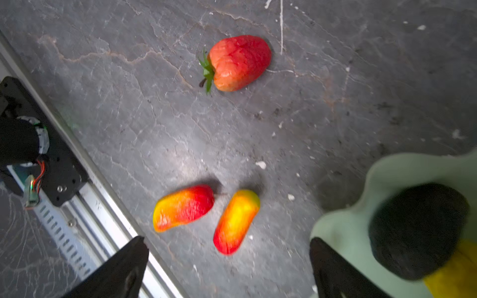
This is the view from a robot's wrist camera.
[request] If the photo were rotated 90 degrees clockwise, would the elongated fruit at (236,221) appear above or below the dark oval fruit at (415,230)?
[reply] above
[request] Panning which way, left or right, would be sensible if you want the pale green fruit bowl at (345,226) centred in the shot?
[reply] right
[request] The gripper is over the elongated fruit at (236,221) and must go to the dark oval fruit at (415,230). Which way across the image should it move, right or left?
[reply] right
